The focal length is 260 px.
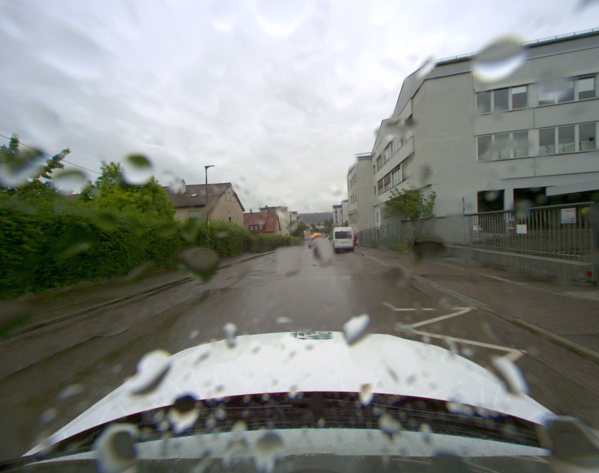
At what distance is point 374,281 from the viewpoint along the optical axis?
8130 mm

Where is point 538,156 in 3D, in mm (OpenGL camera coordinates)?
(16641, 5508, -17591)

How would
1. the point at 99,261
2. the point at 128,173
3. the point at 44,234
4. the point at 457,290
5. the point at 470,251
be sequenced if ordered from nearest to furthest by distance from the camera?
the point at 457,290 → the point at 44,234 → the point at 99,261 → the point at 470,251 → the point at 128,173

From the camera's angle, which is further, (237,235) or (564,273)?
(237,235)

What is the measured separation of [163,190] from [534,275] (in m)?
17.5

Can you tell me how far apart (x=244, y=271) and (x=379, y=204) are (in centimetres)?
3175

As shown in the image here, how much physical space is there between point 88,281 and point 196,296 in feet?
13.8

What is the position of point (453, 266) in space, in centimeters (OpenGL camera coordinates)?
(663, -126, -1103)

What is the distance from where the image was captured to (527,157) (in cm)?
1779

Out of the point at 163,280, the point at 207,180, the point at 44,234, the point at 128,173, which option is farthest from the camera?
the point at 207,180

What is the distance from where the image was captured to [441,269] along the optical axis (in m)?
9.99

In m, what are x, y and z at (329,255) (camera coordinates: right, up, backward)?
(2.25, -1.41, -19.69)

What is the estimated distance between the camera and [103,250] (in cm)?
892

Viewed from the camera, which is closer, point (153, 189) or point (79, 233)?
point (79, 233)

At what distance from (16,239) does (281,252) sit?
25.8 m

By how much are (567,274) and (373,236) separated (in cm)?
2027

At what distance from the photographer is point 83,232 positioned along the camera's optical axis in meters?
8.16

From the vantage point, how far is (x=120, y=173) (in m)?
13.0

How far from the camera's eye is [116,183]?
522 inches

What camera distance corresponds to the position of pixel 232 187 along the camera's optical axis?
3506 centimetres

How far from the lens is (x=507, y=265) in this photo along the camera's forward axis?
9369 millimetres

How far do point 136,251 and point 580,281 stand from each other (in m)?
14.4

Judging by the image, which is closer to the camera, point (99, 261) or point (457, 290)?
point (457, 290)
